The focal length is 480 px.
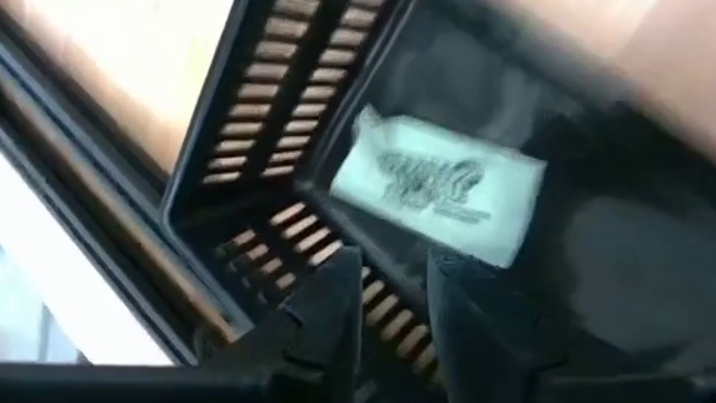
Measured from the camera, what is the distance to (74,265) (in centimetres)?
32.1

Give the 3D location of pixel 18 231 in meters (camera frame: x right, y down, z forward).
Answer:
(-0.266, 0.024, 0.361)

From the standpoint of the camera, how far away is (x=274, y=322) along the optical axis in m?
0.07

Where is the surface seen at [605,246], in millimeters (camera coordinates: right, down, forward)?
(69, 12, 137)

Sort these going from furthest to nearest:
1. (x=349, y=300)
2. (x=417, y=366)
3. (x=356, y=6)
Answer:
1. (x=417, y=366)
2. (x=356, y=6)
3. (x=349, y=300)

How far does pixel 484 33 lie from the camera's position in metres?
0.14

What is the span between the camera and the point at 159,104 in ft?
0.75

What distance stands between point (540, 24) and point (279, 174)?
0.322ft

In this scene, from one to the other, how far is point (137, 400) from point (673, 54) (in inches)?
5.30

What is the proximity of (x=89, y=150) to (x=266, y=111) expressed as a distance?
0.15m

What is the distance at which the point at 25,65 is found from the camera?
0.26 meters

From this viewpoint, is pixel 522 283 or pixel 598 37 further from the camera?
pixel 522 283

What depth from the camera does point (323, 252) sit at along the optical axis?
174 mm

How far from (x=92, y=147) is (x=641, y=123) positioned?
23.8 centimetres

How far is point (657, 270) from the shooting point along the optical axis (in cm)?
13.1

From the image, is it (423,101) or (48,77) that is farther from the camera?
(48,77)

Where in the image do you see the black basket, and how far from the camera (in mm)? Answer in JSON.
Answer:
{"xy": [300, 104], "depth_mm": 155}

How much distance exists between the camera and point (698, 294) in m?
0.13
